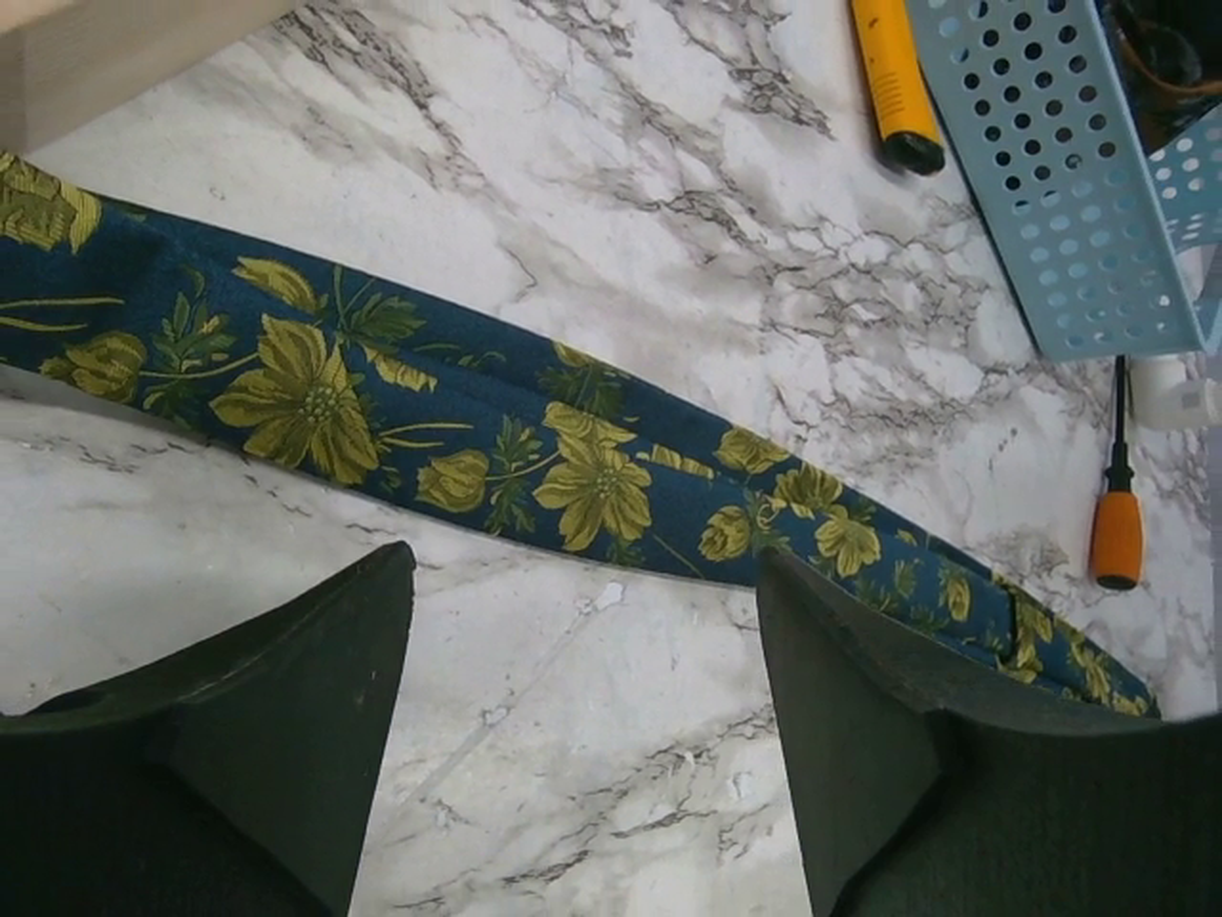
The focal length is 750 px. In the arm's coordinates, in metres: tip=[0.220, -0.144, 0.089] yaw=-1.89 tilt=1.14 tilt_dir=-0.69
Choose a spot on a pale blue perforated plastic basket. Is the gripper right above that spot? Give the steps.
Pale blue perforated plastic basket: at (1089, 220)
Spot straight below the gripper: (419, 564)
Gap right in the image ≈ 0.340 m
Gap up in the image ≈ 0.181 m
Image right, in the arm's axes = (cos(yaw), sin(yaw)) = (cos(-1.89), sin(-1.89)) = (-0.314, -0.949)
Image up, in the arm's axes = (-sin(yaw), cos(yaw)) = (0.949, -0.314)
Move = gap right * image right + gap up * image up = 0.340 * (-0.314, -0.949) + 0.181 * (0.949, -0.314) = (0.065, -0.379) m
New position = tip + move = (0.220, -0.144) + (0.065, -0.379) = (0.285, -0.523) m
Length of the move = sqrt(0.065^2 + (-0.379)^2) = 0.385 m
Lined up (within 0.02 m)? 0.385 >= 0.02, so no
